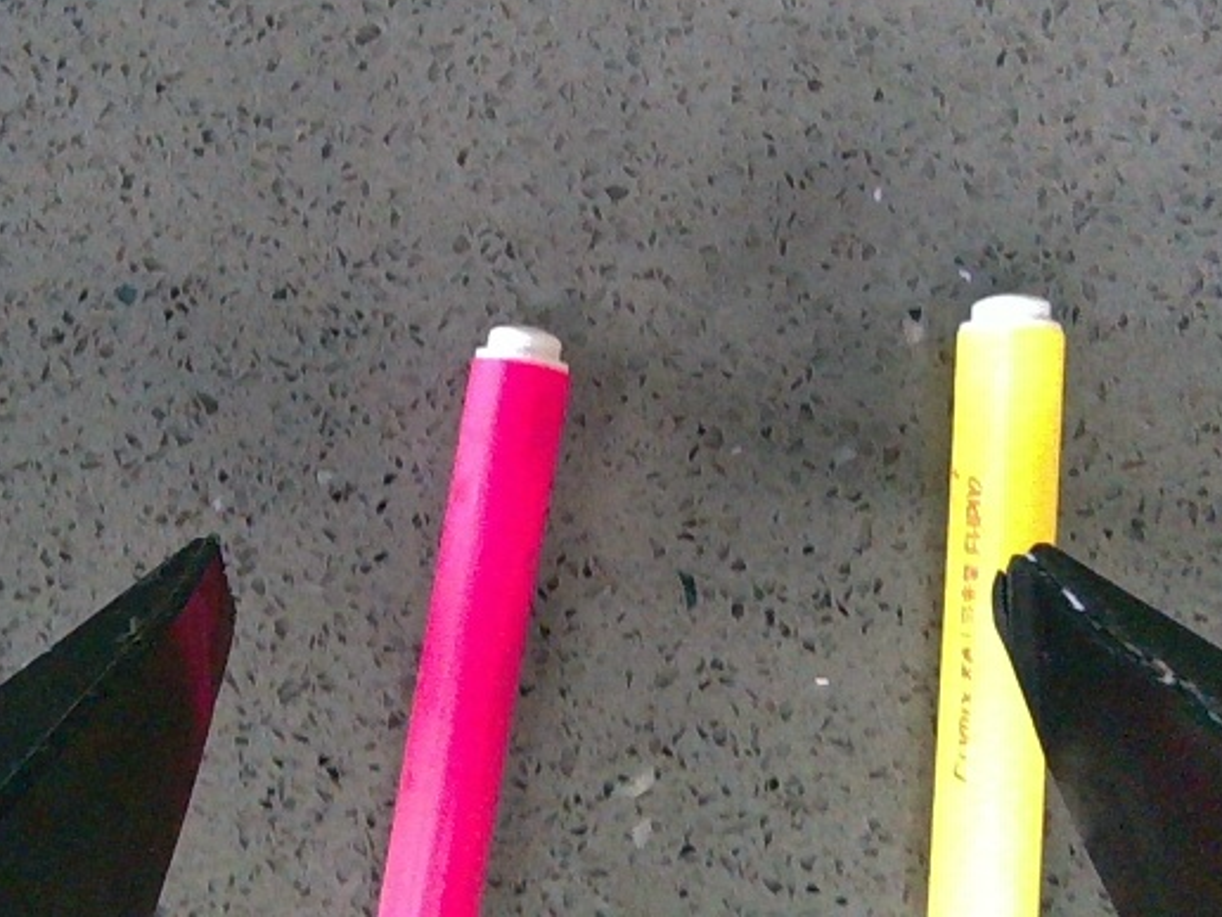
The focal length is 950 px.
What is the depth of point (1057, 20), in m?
0.158
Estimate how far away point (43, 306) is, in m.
0.163
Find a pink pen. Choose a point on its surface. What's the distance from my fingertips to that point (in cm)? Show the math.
Where the fingertips would meet: pixel (596, 572), depth ≈ 10.0 cm
Pink pen: pixel (517, 377), depth ≈ 14.5 cm
Forward = object depth - fingertip depth = 14.5 - 10.0 = 4.5 cm
Right of the fingertips ≈ -0.9 cm
Down from the fingertips ≈ -2.0 cm
Distance = √(forward² + right² + down²) = √(4.5² + (-0.9)² + (-2.0)²) = 5.0 cm
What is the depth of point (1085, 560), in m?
0.147
